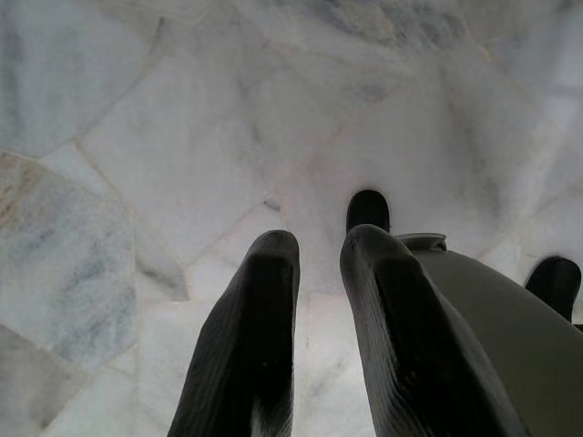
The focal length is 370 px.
- What's the camera depth reading for the surface at x=459, y=36, in mm? Return JSON.
- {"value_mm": 625}
- Looking at this photo, what's the depth of the surface at x=14, y=156, in mm? Return JSON.
- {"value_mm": 720}
- what is distance of the surface at x=400, y=131 to the camera
Measure in mm. Return JSON.
- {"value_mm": 637}
- Compute the depth of the surface at x=319, y=197 in camera coordinates. Measure in mm. Return JSON.
- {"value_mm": 656}
- distance camera the surface at x=532, y=275
Measure in mm. Return JSON.
- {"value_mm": 631}
- Distance of the surface at x=256, y=202 from the lens, in mm? Return JSON.
- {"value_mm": 669}
